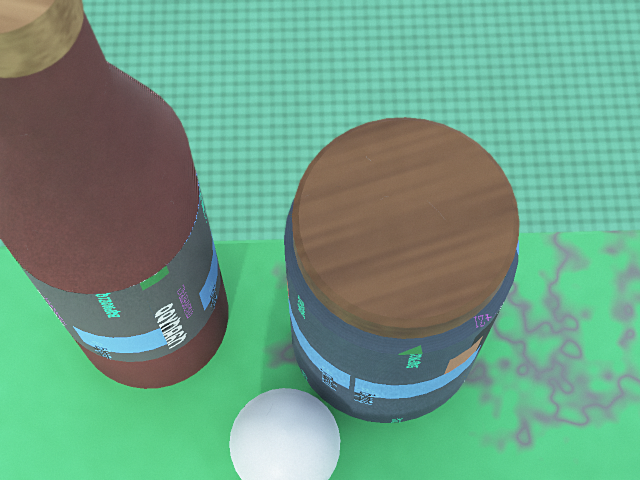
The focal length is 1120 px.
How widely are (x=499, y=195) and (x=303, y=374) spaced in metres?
0.130

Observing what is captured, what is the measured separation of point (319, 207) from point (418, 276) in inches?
1.39

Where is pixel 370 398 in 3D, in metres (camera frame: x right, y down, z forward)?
(0.017, 0.055, 0.386)

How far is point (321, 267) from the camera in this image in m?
0.319

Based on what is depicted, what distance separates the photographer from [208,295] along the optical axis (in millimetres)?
383

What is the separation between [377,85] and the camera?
1373 millimetres

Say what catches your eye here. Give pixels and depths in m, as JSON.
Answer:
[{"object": "jar", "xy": [397, 265], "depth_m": 0.319}]

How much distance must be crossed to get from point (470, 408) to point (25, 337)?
0.574ft

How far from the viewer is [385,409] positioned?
398mm

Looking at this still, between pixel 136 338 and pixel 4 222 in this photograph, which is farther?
pixel 136 338

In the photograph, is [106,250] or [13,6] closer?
[13,6]

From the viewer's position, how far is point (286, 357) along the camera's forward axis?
1.427 ft

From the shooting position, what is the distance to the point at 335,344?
342 millimetres

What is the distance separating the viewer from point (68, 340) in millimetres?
437

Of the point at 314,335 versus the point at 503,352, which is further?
the point at 503,352

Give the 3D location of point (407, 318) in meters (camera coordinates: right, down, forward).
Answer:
(0.024, 0.022, 0.313)

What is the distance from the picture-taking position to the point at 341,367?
0.363 metres

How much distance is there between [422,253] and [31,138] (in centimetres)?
11.6
